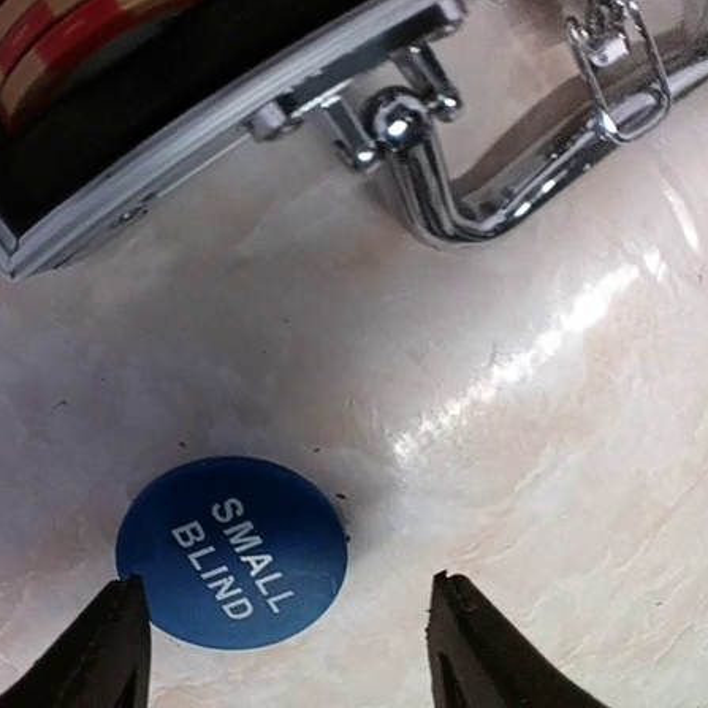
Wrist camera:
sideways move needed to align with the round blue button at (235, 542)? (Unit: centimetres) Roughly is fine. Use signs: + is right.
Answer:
-1
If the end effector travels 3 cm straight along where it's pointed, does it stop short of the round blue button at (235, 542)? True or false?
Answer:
False.
